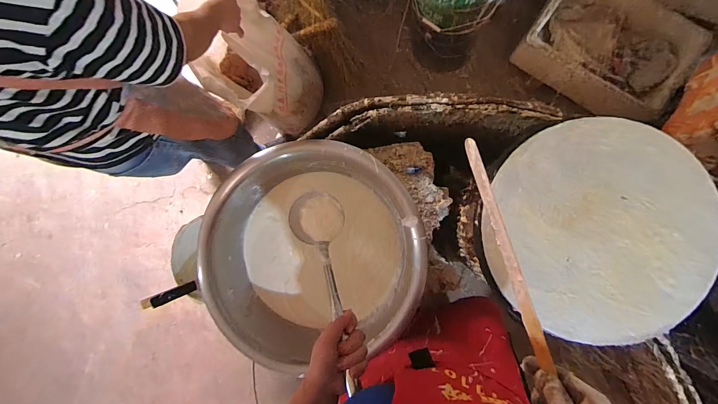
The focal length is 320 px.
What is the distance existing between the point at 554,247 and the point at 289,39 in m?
0.93

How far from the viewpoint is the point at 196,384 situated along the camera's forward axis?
4.991 feet

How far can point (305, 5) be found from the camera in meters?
1.23

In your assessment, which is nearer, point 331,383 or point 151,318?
point 331,383

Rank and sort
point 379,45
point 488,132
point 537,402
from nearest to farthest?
point 537,402 → point 488,132 → point 379,45

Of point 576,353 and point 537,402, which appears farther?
point 576,353

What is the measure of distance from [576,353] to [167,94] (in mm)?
1433

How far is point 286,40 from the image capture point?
3.328 ft

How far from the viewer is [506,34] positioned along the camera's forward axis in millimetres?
1389

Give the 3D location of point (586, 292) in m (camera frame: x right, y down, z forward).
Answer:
(0.391, 0.156, 0.556)

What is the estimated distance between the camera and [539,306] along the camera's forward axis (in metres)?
0.57

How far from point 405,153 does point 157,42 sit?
1.886ft

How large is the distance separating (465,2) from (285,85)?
0.60 metres

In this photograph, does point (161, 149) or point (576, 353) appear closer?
point (161, 149)

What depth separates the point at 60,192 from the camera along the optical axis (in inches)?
62.72

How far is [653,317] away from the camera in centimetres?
54.9

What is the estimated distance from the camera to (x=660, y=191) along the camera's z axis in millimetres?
556

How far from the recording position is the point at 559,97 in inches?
50.20

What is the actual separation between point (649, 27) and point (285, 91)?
1355 mm

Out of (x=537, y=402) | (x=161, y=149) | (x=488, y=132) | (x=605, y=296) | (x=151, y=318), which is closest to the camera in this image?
(x=537, y=402)

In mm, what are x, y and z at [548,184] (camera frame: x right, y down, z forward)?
(332, -31, 568)

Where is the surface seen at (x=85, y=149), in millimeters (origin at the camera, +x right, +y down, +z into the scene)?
(-507, -96, 600)

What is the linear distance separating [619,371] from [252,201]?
1.10 metres
